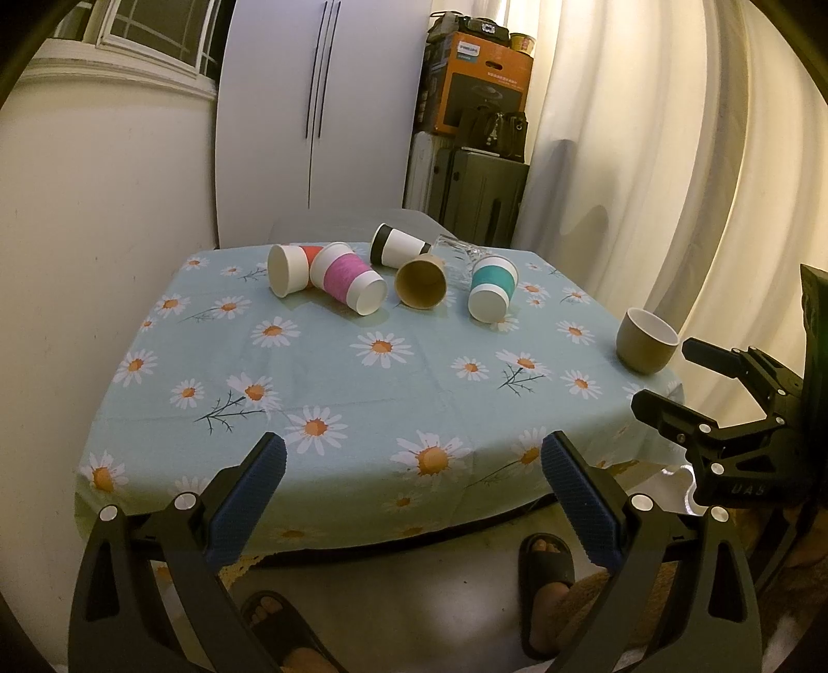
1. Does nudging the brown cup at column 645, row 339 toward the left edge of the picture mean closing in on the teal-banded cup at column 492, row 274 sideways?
yes
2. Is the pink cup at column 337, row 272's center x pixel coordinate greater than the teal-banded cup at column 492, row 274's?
no
